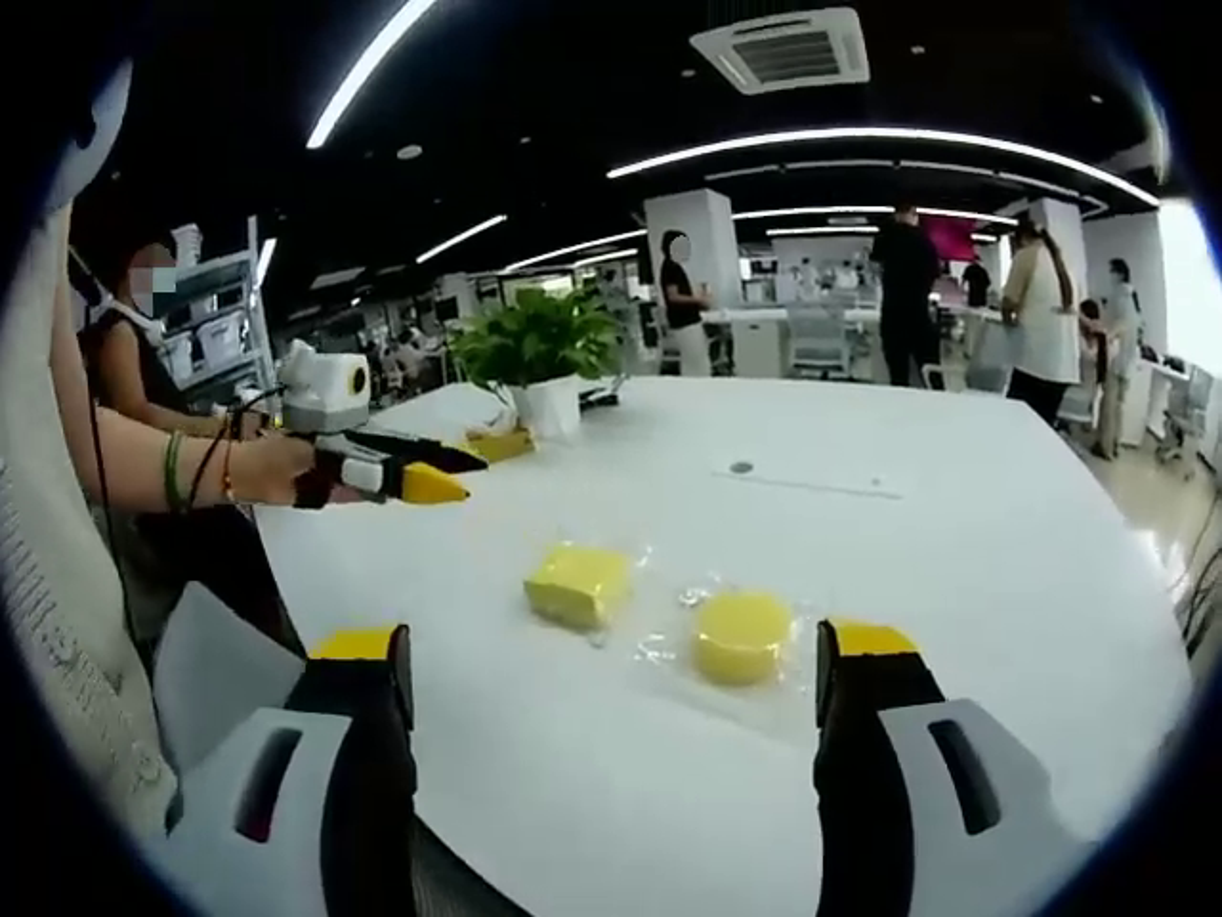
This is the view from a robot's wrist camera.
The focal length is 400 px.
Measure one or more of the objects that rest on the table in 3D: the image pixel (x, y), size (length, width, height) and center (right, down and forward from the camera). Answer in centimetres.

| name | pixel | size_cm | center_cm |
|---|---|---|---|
| round yellow sponge | [739, 637] | [7.1, 5.9, 4.0] | [10.4, 14.5, 28.3] |

